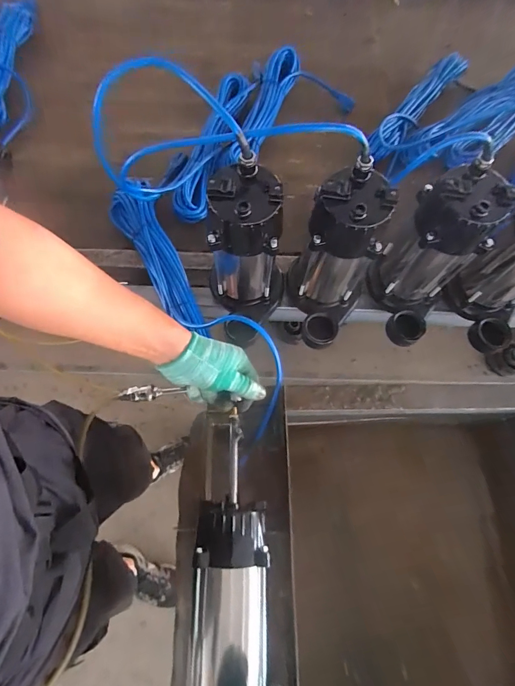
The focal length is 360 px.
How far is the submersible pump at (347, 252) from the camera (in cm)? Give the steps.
Opposite edges: (371, 159), (305, 344)
True size ≈ 27.5 cm
Apparent size = sqrt((371 - 305)^2 + (344 - 159)^2) = 196 px
Depth = focal length * true size / apparent size = 360 * 27.5 / 196 = 50.5 cm
